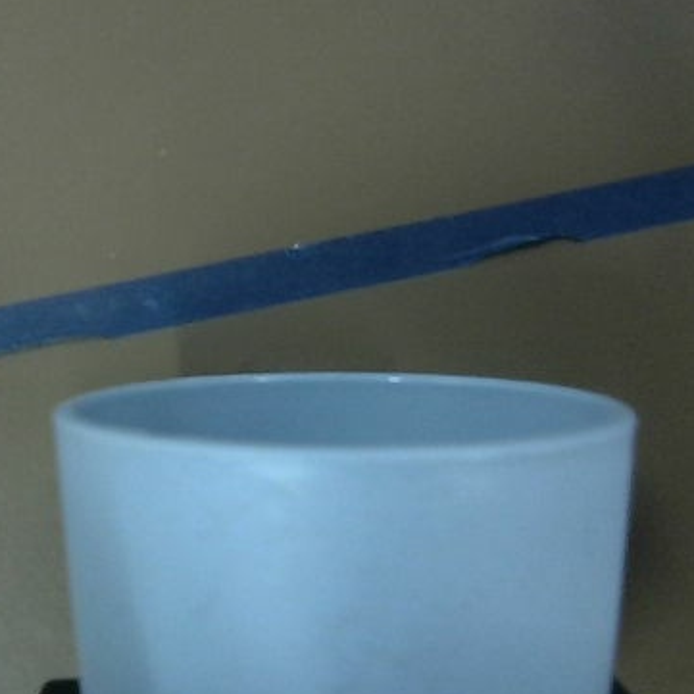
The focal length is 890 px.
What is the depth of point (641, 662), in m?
0.171
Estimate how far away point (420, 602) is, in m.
0.099
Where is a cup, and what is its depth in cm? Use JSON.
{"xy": [345, 579], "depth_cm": 9.7}
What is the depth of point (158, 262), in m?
0.164
